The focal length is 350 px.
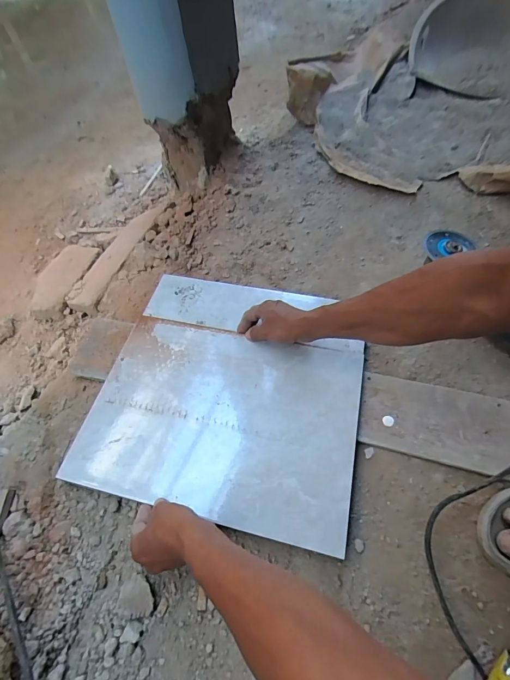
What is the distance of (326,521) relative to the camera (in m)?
0.434

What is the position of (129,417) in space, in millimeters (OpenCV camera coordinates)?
(-190, 117, 523)

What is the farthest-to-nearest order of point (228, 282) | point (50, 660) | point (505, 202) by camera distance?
point (505, 202), point (228, 282), point (50, 660)

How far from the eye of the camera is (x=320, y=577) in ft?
1.426

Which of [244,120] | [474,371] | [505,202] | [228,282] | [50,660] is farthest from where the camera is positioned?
[244,120]

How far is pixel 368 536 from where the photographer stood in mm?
451

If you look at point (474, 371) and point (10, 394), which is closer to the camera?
point (474, 371)

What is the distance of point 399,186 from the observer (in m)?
0.816

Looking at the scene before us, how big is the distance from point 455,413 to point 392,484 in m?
0.148

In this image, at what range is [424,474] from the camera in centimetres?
48.7

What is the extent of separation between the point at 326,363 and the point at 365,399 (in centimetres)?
8.1

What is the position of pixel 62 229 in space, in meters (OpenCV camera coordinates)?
(-0.560, -0.323, 1.009)

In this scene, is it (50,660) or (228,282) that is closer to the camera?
(50,660)

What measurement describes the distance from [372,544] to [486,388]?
0.991ft

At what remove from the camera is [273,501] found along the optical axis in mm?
450

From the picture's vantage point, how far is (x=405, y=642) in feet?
1.305

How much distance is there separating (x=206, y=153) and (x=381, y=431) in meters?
0.712

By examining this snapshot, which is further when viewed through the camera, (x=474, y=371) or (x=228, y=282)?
(x=228, y=282)

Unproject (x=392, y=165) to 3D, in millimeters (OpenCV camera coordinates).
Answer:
(339, -430, 852)

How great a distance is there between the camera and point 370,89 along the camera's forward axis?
3.505 ft

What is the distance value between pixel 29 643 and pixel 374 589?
412 mm

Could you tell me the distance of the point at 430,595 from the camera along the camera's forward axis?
418 mm

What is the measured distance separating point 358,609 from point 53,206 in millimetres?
1234
